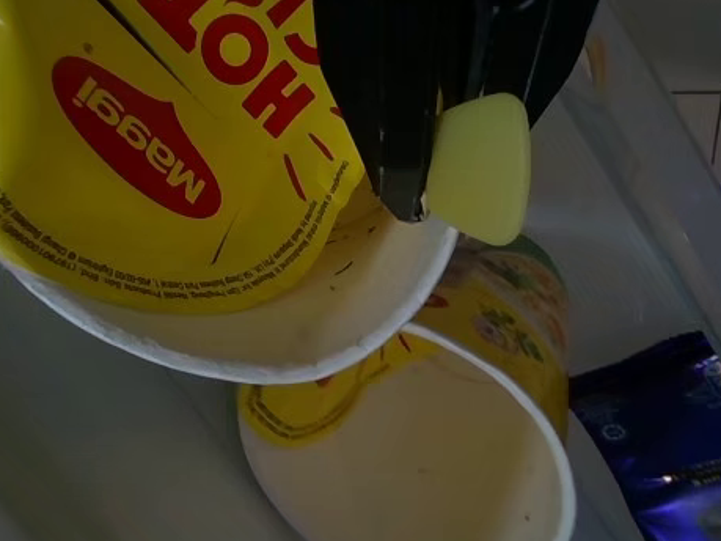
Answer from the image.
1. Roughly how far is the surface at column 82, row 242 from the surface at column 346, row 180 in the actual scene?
about 5.3 centimetres
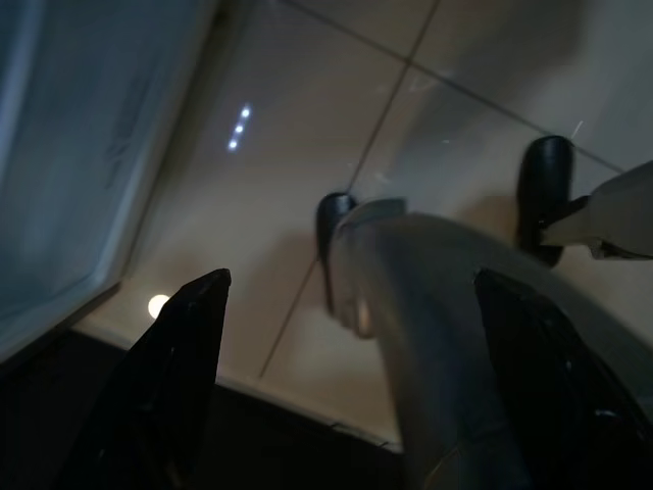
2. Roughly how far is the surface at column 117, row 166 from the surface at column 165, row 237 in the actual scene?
about 17.1 centimetres
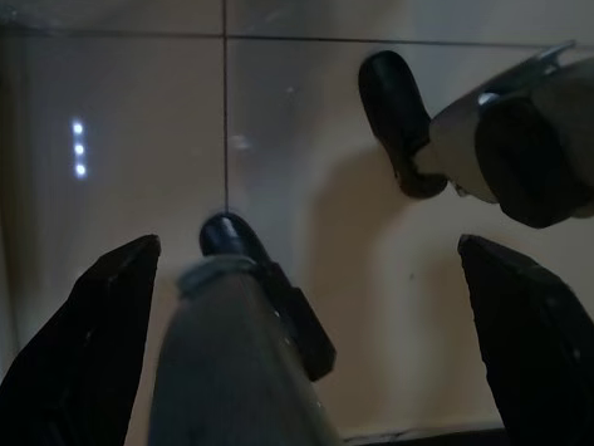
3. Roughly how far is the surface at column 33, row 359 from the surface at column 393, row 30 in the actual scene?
about 60.6 centimetres
